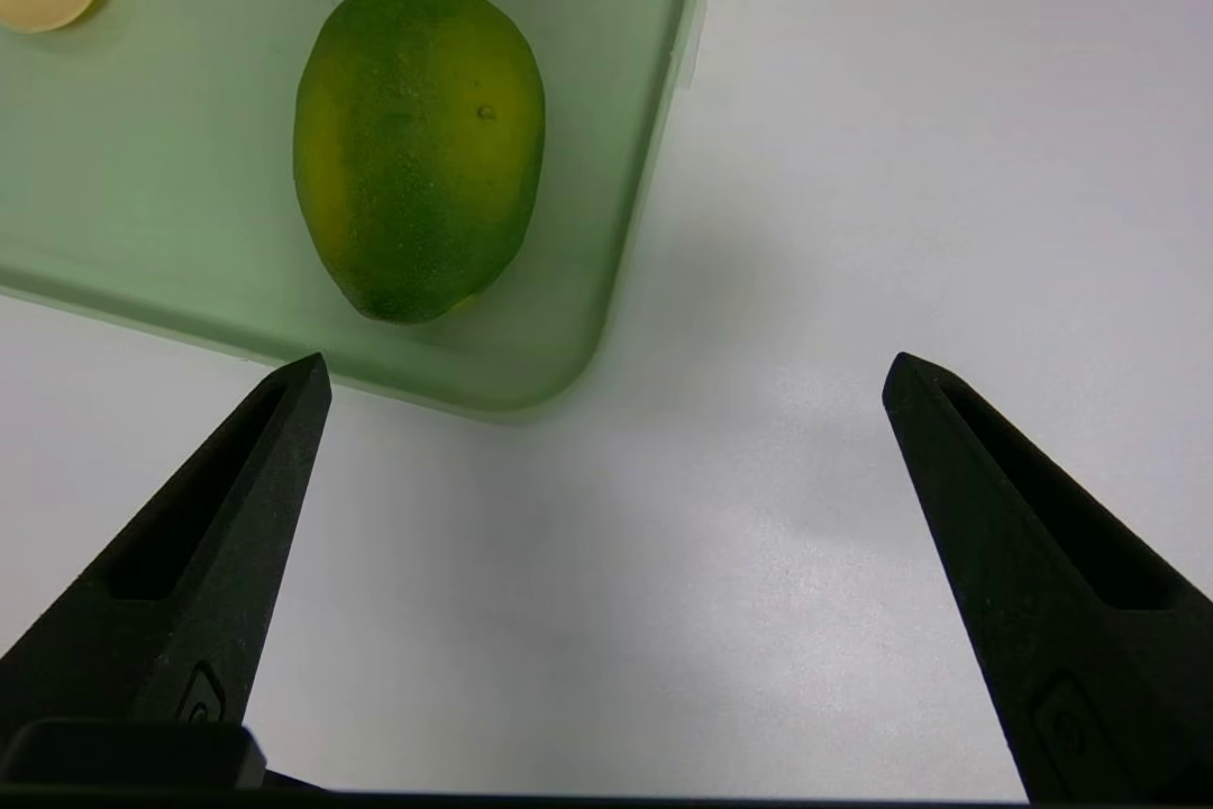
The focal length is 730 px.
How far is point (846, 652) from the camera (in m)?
0.224
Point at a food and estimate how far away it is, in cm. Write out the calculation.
Location: (423, 93)
Opposite edges: (294, 161), (540, 161)
Apparent size = 540 - 294 = 246 px
Real size ≈ 5.8 cm
Distance from the camera = focal length * real size / apparent size = 730 * 5.8 / 246 = 17.2 cm
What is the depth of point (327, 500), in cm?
24.1
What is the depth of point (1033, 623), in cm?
8.0
